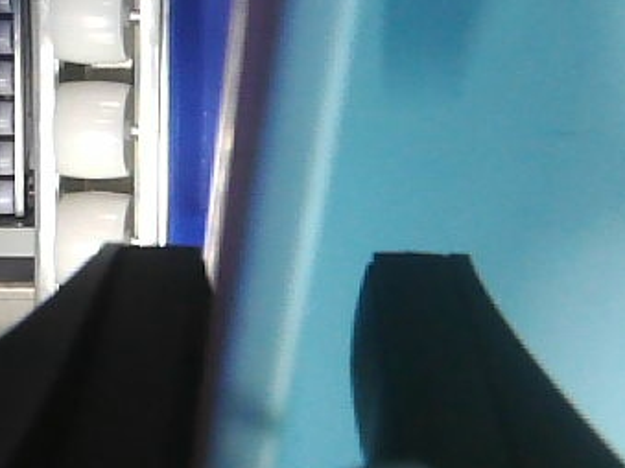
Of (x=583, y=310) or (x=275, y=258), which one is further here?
(x=583, y=310)

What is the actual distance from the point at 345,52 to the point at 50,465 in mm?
109

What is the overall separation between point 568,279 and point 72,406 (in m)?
0.122

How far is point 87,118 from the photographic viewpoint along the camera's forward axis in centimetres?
26.7

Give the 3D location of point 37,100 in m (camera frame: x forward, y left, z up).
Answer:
(0.269, 0.083, 0.040)

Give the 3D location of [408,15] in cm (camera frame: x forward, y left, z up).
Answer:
(16.6, -1.8, 4.0)

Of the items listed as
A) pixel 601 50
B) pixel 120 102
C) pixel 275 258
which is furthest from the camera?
pixel 120 102

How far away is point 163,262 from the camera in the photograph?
0.373ft

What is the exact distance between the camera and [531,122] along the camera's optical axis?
0.172 meters

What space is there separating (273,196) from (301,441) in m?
0.111

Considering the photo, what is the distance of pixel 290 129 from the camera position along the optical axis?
0.091 metres

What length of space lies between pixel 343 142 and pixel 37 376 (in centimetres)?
10.2

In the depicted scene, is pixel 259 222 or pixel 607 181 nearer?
pixel 259 222

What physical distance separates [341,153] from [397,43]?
2.5 centimetres

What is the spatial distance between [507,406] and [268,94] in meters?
0.037

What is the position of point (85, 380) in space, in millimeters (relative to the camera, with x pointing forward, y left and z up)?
(92, 23, -14)

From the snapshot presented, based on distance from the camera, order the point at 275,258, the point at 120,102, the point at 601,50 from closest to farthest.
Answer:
the point at 275,258 < the point at 601,50 < the point at 120,102

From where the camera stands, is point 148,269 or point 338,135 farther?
point 338,135

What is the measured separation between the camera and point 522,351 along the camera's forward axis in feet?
0.325

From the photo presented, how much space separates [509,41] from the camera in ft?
0.545

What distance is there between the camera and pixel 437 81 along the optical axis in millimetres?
171

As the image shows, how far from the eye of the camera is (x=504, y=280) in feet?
0.610

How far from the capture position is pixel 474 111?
0.566 ft
